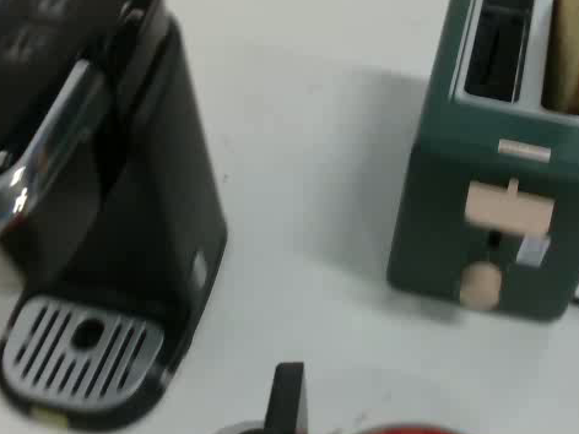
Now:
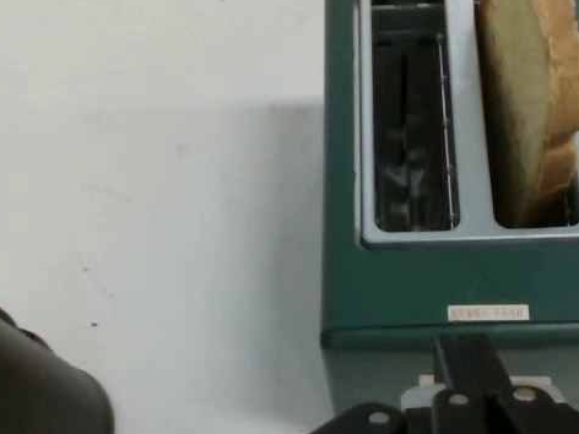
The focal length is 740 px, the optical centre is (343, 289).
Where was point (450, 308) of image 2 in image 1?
[501, 140]
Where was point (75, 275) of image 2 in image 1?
[218, 145]
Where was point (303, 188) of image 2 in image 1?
[396, 129]
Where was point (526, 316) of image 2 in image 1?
[548, 155]
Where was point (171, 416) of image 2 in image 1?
[268, 246]
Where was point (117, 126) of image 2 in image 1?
[269, 61]
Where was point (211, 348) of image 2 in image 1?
[306, 212]
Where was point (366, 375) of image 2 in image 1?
[432, 189]
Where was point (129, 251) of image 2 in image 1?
[260, 140]
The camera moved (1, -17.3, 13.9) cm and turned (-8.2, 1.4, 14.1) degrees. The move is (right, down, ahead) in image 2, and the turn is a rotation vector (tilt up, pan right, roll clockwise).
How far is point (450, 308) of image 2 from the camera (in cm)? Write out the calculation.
In image 1: (501, 140)
Lens distortion: small
Corrected for the turn = (501, 140) rotated by (8.2, -1.4, -14.1) degrees = (433, -6)
Parallax in y = -6 − 308 = -314 px
Pixels from centre = -6 − 289 = -295 px
Depth = (focal length × move down − pixels from centre × move ahead) ÷ parallax = (740 × (-17.3) − (-295) × 13.9) ÷ (-314) = (-12802 − (-4100.5)) ÷ (-314) = -8701.5 ÷ (-314) = 27.7 cm
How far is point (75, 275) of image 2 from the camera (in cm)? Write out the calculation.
In image 1: (218, 145)
Lens distortion: small
Corrected for the turn = (218, 145) rotated by (8.2, -1.4, -14.1) degrees = (149, 70)
Parallax in y = 70 − 275 = -205 px
Pixels from centre = 70 − 289 = -219 px
Depth = (focal length × move down − pixels from centre × move ahead) ÷ parallax = (740 × (-17.3) − (-219) × 13.9) ÷ (-205) = (-12802 − (-3044.1)) ÷ (-205) = -9757.9 ÷ (-205) = 47.6 cm
